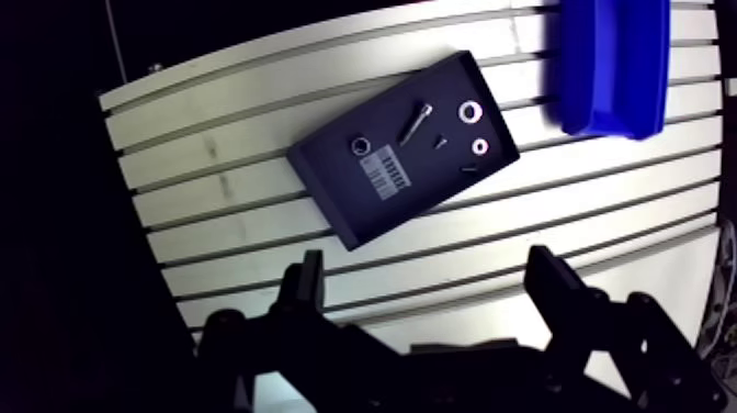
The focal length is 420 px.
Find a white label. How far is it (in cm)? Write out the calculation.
Location: (382, 168)
Endpoints: (374, 153), (397, 193)
Span in pixels = √((397 − 374)² + (193 − 153)²) = 46 px
Physical span ≈ 4.9 cm
Distance = focal length × physical span / span in pixels = 420 × 4.9 / 46 = 44.7 cm
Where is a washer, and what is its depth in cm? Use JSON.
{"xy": [472, 104], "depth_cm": 41.3}
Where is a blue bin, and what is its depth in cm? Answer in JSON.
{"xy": [615, 41], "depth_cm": 39.1}
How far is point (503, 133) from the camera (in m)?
0.417
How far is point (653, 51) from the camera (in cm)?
34.2
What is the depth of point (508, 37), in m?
0.397
